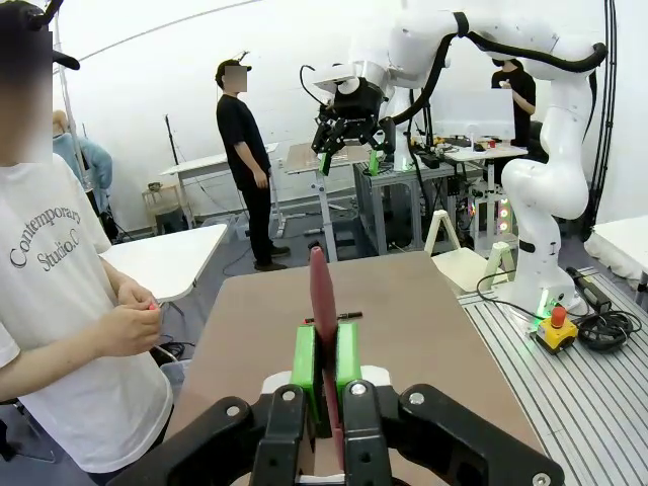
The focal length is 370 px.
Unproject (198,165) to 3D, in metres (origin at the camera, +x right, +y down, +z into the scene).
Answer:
(-1.290, -0.885, 3.517)

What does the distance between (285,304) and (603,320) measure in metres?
0.836

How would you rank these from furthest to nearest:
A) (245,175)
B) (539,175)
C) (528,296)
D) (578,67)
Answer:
(245,175), (528,296), (539,175), (578,67)

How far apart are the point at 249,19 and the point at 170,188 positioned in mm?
2219

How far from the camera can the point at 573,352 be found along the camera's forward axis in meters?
0.734

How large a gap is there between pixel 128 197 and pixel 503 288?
15.558ft

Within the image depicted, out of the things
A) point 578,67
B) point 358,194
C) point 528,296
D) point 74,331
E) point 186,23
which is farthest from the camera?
point 186,23

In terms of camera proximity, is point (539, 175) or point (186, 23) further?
point (186, 23)

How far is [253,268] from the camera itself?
3206 millimetres

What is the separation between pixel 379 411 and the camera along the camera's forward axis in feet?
0.322

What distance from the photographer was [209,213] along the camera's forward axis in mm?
4420

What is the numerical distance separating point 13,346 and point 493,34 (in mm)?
973

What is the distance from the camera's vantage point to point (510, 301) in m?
0.937

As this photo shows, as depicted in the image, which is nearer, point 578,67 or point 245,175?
point 578,67

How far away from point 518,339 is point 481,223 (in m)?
2.096

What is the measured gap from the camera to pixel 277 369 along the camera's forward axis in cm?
68.6

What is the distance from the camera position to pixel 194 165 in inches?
139.52

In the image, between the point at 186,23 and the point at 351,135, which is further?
the point at 186,23

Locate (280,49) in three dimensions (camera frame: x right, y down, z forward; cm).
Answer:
(-51.6, -233.4, 375.7)

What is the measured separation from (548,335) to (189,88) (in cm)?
436.9

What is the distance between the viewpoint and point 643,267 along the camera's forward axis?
32.10 inches

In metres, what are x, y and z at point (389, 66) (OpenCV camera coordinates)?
(0.119, -0.349, 0.623)

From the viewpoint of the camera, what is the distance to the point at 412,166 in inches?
95.98
